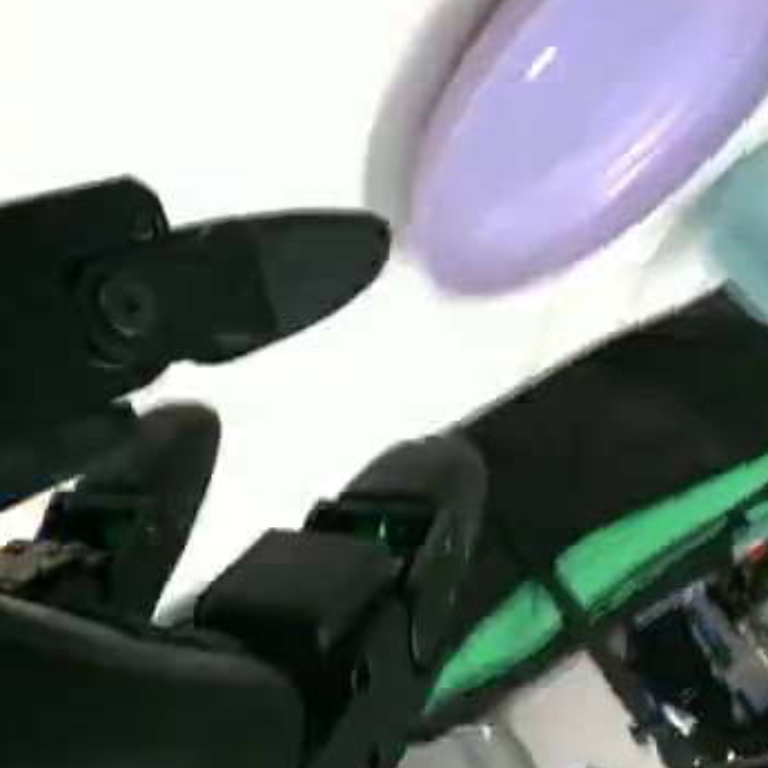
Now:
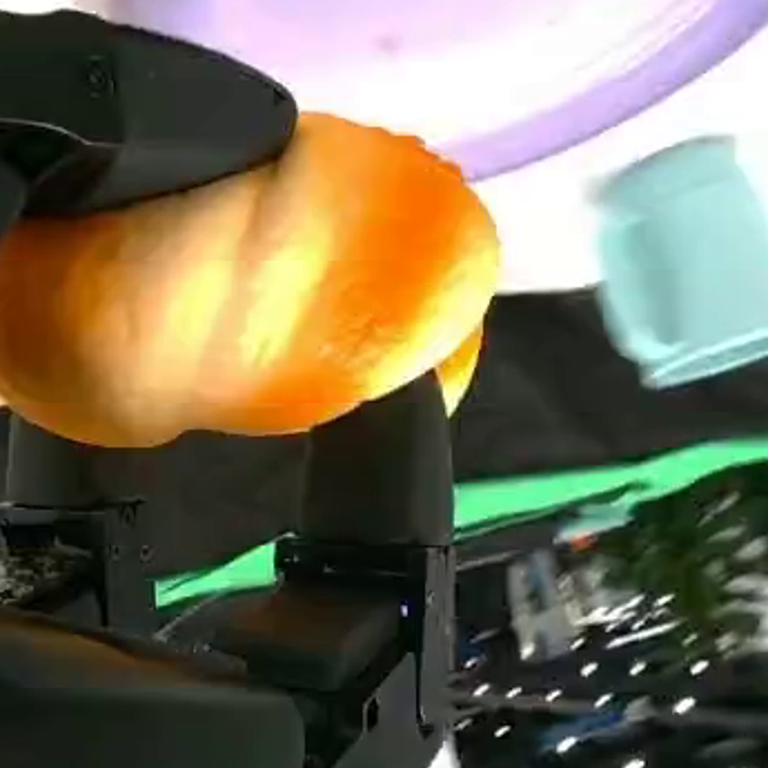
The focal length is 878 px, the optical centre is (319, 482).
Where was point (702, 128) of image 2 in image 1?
[761, 137]
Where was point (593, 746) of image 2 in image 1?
out of view
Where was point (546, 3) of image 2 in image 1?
[643, 96]
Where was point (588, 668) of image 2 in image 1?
out of view
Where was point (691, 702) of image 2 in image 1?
out of view
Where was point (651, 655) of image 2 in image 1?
out of view
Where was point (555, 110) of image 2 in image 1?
[663, 161]
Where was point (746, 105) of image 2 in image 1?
out of view
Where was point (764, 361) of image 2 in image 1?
out of view
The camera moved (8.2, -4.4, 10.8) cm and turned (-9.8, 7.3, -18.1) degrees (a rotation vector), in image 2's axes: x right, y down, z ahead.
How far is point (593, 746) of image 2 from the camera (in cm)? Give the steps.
In image 1: out of view, so can't triangulate
Estimated depth ≈ 461.6 cm
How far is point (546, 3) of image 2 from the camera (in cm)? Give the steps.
In image 1: (643, 96)
Lens distortion: too large to triangulate
Estimated depth ≈ 24.9 cm
